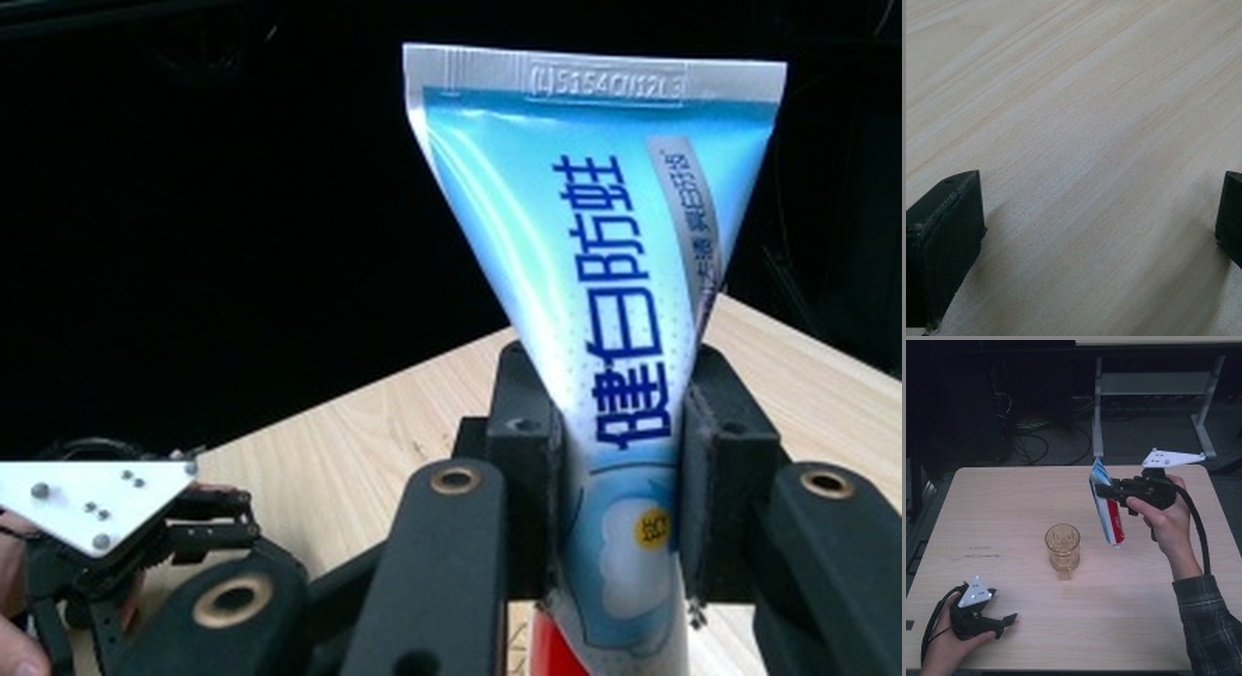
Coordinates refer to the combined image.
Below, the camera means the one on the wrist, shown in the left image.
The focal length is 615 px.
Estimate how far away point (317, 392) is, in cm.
98.9
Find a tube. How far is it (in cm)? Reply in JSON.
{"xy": [612, 325], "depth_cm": 8.6}
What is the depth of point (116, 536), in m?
0.28
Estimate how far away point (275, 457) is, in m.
0.51
